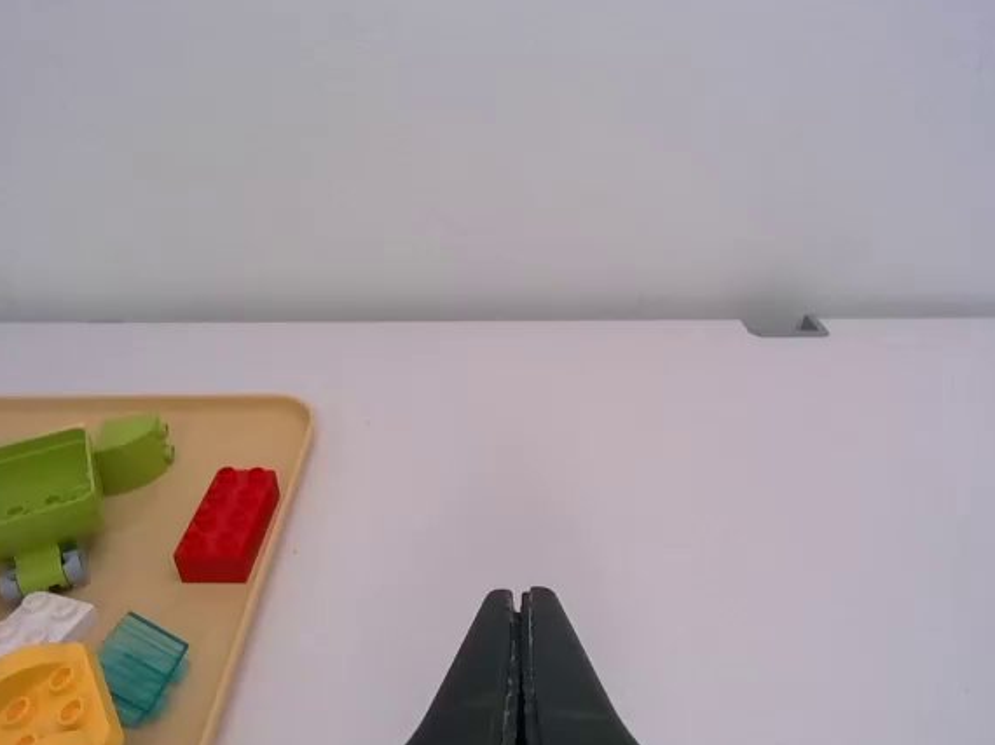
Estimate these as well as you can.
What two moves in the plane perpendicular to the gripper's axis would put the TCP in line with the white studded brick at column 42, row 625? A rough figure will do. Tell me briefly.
You'd move 21 cm left and 15 cm down.
